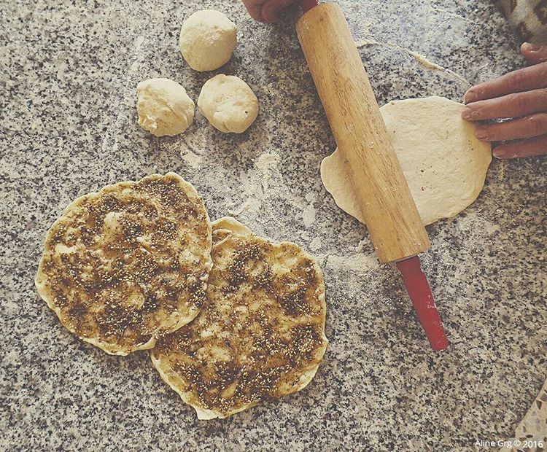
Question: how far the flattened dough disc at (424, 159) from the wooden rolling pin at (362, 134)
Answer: Looks like 7.5cm.

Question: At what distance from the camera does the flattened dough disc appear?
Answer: 72.6cm, roughly.

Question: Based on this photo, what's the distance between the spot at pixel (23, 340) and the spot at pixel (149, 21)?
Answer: It comes to 34.0cm.

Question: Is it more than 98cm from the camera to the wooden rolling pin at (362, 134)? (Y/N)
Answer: N

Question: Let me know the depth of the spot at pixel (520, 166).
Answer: The spot at pixel (520, 166) sits about 73.4cm away.

